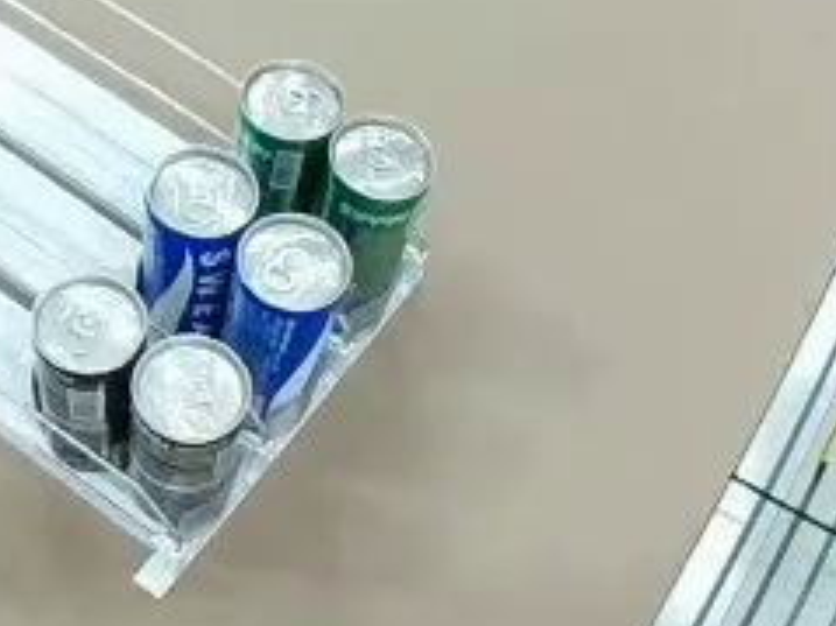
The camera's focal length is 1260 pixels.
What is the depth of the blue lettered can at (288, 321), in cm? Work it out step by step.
Real size ≈ 4.5 cm
Endpoints: (234, 302), (326, 335)
Size in the image = sqrt((326 - 234)^2 + (335 - 302)^2) = 98 px
Distance from the camera = focal length * real size / size in the image = 1260 * 4.5 / 98 = 57.9 cm
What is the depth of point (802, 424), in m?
0.871
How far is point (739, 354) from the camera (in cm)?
73.5
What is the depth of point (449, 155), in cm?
77.0
